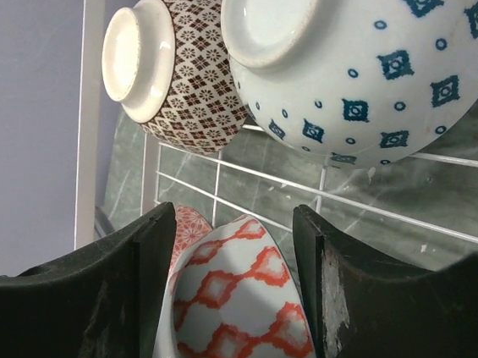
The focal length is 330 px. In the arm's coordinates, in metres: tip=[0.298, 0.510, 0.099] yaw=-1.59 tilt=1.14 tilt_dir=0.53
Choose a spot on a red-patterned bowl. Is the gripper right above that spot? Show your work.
Red-patterned bowl: pixel (233, 319)
Going straight down, the gripper lands at: (345, 199)
Error right in the picture ≈ 0.035 m (as if seen from straight overhead; perspective puts the point's pixel left of the landing spot)
Error up in the picture ≈ -0.028 m
Picture right, in the arm's axes = (cos(yaw), sin(yaw)) = (cos(-1.59), sin(-1.59)) = (-0.019, -1.000)
Picture up, in the arm's axes = (-sin(yaw), cos(yaw)) = (1.000, -0.019)
Move = error right · picture right + error up · picture up = 0.035 · (-0.019, -1.000) + (-0.028) · (1.000, -0.019) = (-0.029, -0.034) m
New position = tip + move = (0.298, 0.510) + (-0.029, -0.034) = (0.269, 0.476) m
Length of the move = √((-0.029)² + (-0.034)²) = 0.045 m
Lined up (within 0.02 m)? 0.045 ≥ 0.02, so no
